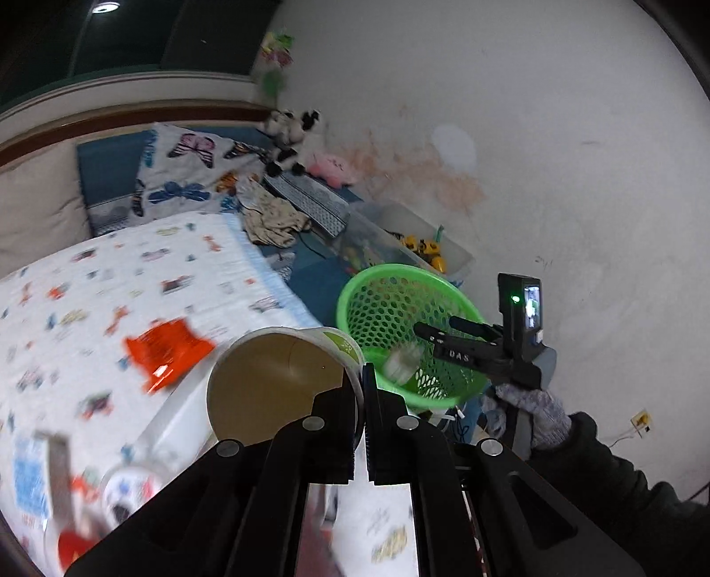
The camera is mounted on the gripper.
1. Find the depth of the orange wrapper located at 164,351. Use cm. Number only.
22.1
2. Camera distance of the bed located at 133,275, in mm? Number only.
311
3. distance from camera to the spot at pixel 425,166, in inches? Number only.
37.8
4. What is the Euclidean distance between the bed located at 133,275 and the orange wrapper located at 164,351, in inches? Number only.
7.5
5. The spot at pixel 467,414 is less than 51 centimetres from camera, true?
no
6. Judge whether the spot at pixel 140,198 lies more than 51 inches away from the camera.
no
